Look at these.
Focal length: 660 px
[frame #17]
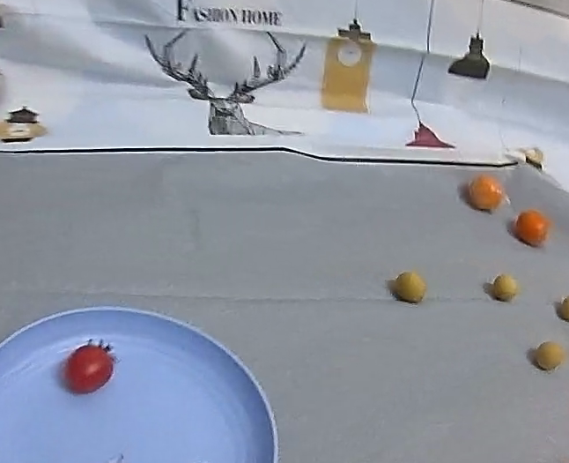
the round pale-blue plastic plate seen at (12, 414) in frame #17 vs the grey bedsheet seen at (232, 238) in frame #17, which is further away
The grey bedsheet.
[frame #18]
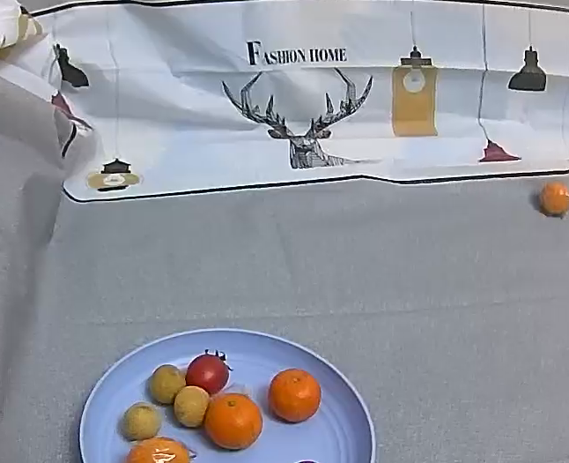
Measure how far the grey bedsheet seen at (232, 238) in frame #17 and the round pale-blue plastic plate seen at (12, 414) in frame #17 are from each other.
27.3 centimetres.
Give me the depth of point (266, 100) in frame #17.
80.1 centimetres.
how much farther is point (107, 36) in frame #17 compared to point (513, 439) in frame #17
21.7 centimetres.
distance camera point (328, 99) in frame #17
82.6 centimetres.
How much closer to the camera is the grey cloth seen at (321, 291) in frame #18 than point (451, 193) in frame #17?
15.4 centimetres.
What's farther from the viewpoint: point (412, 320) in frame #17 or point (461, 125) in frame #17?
Point (461, 125) in frame #17.
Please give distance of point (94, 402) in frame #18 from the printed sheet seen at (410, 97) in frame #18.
59.6 centimetres.
